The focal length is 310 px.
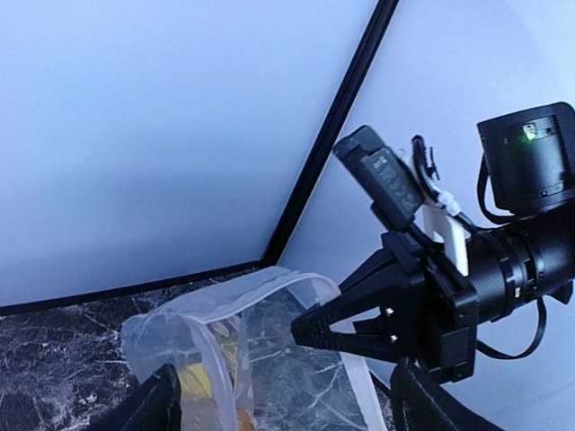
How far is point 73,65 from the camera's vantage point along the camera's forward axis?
27.6 centimetres

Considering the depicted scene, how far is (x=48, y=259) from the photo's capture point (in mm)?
381

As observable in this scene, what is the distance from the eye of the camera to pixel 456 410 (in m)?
0.057

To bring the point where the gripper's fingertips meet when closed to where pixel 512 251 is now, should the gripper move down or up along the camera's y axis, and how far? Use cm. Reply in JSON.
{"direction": "up", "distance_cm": 3.3}

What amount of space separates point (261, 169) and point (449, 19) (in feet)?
1.607

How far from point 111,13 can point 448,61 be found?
557 millimetres

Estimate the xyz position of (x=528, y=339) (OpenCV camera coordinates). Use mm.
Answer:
(438, 217, 389)

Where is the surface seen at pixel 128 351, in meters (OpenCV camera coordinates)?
(-0.224, 0.199, 0.388)

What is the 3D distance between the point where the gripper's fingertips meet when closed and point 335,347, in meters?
0.100

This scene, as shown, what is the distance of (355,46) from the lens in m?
0.565

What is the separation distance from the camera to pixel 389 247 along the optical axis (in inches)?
7.38

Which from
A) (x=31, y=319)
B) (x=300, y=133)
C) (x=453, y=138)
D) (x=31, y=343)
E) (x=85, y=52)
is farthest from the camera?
(x=300, y=133)

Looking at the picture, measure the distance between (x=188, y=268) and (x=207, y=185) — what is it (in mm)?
191

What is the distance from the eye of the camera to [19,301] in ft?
1.203

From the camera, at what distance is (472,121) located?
45.9 centimetres

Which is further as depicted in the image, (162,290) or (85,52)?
(162,290)

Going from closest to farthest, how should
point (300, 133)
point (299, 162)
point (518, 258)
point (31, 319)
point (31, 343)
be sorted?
point (518, 258) < point (31, 343) < point (31, 319) < point (300, 133) < point (299, 162)

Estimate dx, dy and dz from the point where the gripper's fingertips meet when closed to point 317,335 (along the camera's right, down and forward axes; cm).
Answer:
(2.1, 2.0, 8.9)

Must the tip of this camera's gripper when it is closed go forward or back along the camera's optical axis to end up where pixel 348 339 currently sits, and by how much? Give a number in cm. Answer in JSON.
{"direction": "forward", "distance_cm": 8.8}

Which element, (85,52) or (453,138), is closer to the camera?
(85,52)

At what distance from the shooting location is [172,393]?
8.5cm

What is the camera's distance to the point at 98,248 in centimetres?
43.8

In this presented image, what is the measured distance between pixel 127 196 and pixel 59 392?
12.02 inches

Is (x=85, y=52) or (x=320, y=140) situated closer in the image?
(x=85, y=52)

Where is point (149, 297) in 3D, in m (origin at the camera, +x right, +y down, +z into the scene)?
(-0.234, 0.145, 0.508)

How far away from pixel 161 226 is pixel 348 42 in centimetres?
50.5

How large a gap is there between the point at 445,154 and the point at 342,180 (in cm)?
22.5
